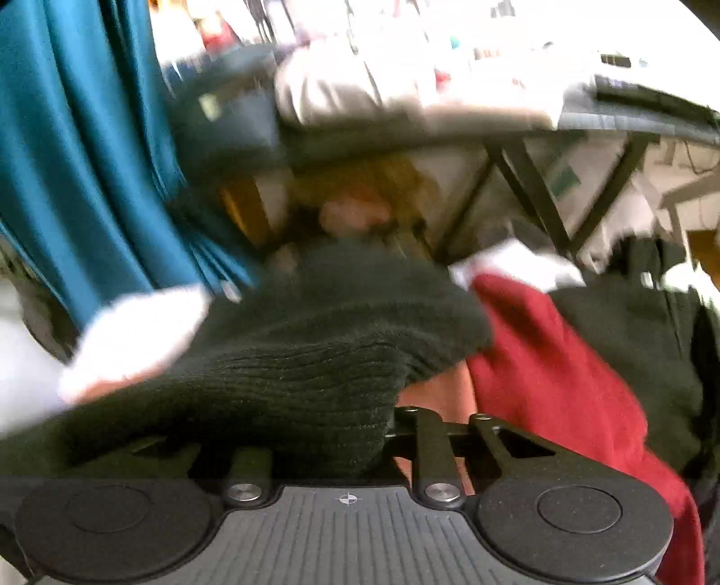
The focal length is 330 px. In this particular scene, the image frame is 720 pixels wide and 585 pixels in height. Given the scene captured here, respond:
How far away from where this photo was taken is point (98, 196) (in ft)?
0.845

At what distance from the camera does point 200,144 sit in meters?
0.368

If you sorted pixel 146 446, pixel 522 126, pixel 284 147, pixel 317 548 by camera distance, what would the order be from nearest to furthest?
1. pixel 317 548
2. pixel 146 446
3. pixel 522 126
4. pixel 284 147

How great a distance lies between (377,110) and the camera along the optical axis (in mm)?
326

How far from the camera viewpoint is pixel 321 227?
0.701m

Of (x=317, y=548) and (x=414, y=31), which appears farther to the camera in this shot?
(x=414, y=31)

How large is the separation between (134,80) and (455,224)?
34.47 inches

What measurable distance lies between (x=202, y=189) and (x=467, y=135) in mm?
301

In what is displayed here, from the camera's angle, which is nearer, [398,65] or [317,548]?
[317,548]

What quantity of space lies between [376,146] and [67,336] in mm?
427

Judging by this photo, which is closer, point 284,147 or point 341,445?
point 341,445

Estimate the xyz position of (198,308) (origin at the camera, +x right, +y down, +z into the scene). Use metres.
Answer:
(-0.153, 0.000, 0.327)

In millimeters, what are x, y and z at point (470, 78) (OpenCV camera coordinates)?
(186, -340, 382)

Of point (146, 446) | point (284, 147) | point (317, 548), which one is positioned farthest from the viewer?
point (284, 147)

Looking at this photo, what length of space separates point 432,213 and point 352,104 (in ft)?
1.730

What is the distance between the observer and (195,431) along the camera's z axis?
0.074 metres

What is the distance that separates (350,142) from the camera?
30.5cm

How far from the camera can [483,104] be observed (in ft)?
0.932

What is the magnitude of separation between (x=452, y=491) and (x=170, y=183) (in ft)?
1.388

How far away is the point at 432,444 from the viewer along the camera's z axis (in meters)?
0.073

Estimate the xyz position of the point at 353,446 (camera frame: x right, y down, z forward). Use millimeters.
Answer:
(2, 35, 79)

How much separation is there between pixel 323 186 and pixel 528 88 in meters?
0.556

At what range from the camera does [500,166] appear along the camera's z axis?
0.750 m
